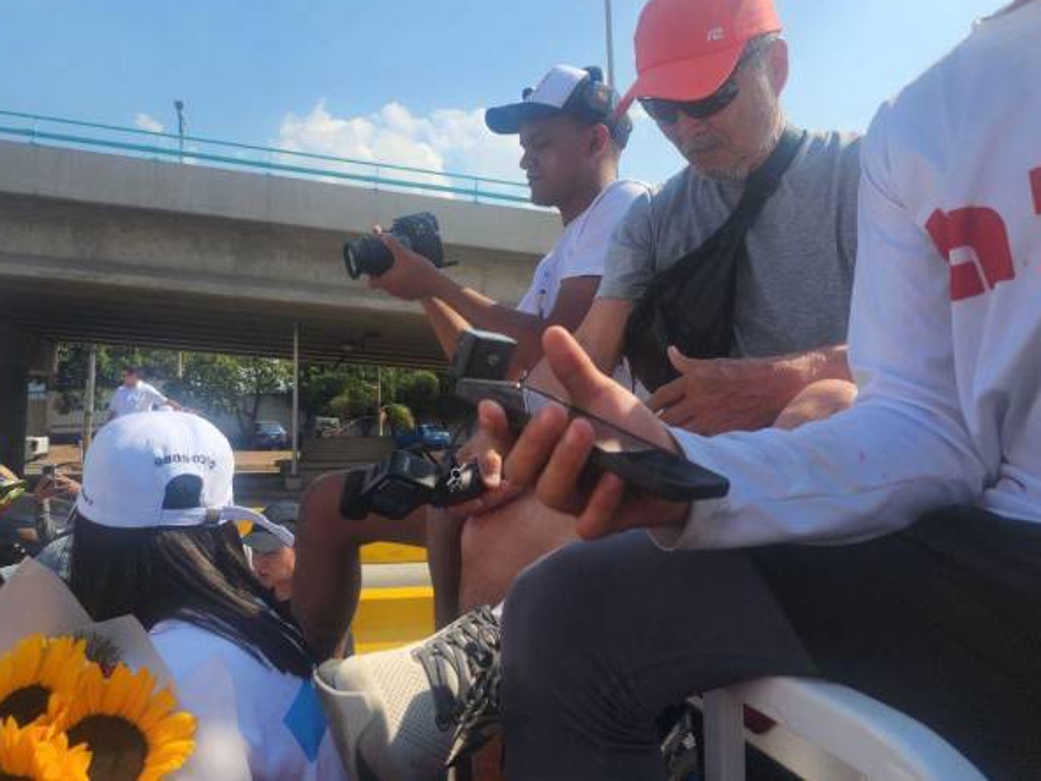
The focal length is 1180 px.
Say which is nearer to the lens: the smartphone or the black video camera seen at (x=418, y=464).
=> smartphone
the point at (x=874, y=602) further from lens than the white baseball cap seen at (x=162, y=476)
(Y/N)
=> N.
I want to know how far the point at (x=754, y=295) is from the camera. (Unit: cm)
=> 131.2
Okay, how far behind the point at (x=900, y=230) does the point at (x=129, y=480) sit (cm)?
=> 28.2
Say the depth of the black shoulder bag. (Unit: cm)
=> 131.5
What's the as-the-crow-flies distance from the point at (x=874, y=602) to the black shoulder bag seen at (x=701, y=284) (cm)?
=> 56.6
